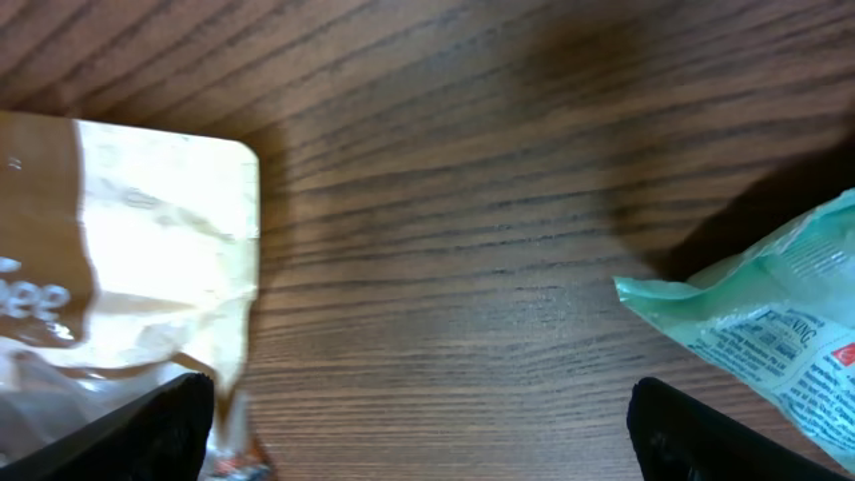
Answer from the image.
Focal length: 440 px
Q: Are my fingertips within 10 centimetres of the packet seen at [758, 313]? Reply YES or NO.
A: YES
